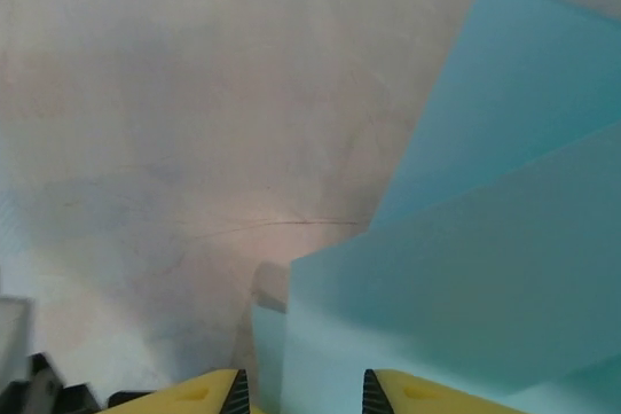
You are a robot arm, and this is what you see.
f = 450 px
[request] How far apart sideways are the gripper tips and the marble, and in what direction?
[reply] Left by 5.2 cm
[request] How deep is the marble relative to the fingertips, in the gripper's pointing direction?
[reply] Roughly 10.3 cm
[request] In the gripper's camera frame: up or down to point at the marble?
[reply] Up
